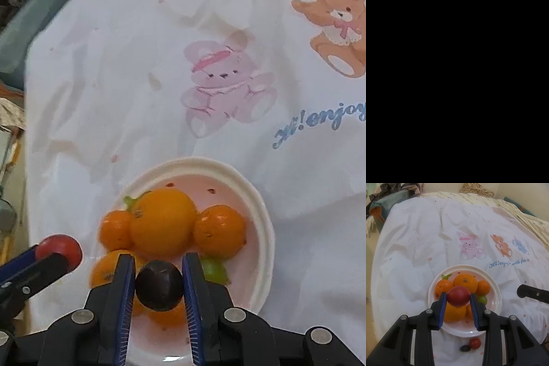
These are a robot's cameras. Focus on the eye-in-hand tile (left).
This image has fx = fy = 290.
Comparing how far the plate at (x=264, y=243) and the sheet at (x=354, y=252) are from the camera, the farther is the plate.
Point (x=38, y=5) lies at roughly 54.6 centimeters from the camera.
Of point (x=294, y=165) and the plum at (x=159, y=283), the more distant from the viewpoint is point (x=294, y=165).
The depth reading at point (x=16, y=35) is 47.0 centimeters.
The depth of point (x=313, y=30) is 24.1 centimeters.
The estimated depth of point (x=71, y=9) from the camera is 54.4 centimeters.
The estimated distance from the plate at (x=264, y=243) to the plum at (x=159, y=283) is 12.0 centimeters.
